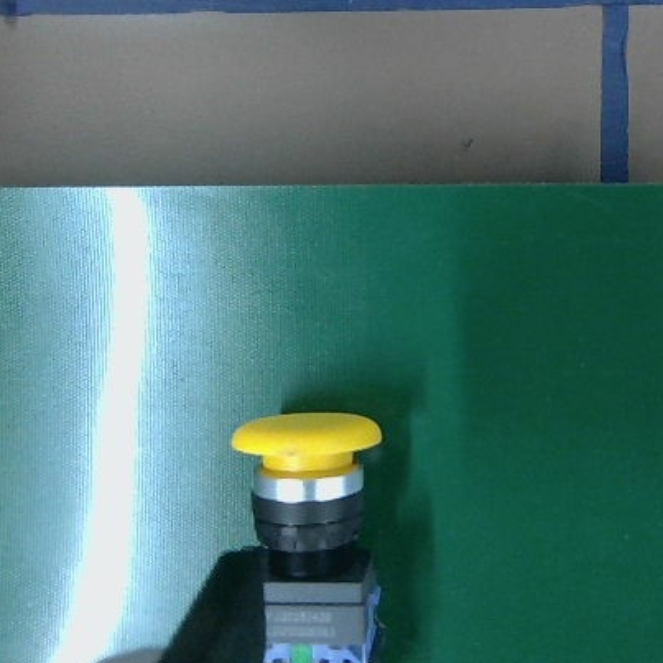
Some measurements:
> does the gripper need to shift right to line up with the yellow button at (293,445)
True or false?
false
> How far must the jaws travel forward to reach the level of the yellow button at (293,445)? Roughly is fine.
Only counting the approach direction, the yellow button at (293,445) is forward of the fingertip plane by 0.04m.
